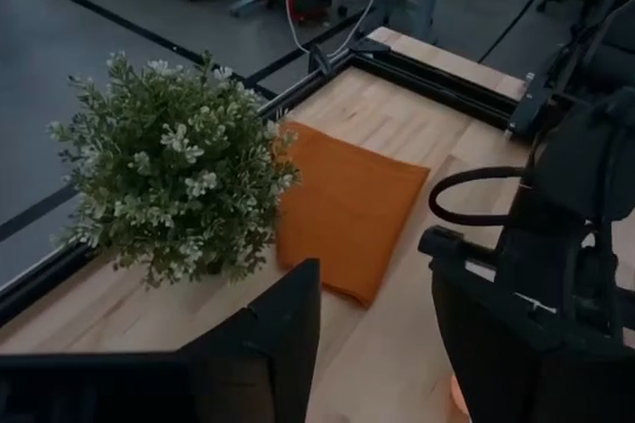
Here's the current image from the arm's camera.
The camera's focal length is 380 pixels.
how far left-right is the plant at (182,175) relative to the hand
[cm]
12.5 centimeters to the left
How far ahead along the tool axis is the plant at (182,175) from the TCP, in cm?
Approximately 16.7 centimeters
